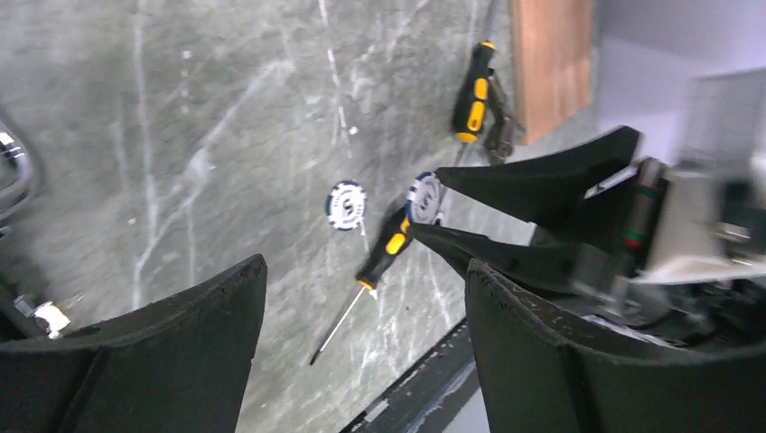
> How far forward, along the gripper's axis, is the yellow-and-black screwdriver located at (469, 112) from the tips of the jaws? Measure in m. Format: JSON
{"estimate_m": 0.237}
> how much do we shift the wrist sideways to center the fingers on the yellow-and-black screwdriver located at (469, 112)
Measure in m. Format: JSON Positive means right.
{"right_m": 0.088}
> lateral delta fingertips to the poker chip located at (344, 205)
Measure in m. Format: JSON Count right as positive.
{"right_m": -0.025}
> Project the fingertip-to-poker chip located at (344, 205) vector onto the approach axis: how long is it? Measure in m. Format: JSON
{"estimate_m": 0.123}
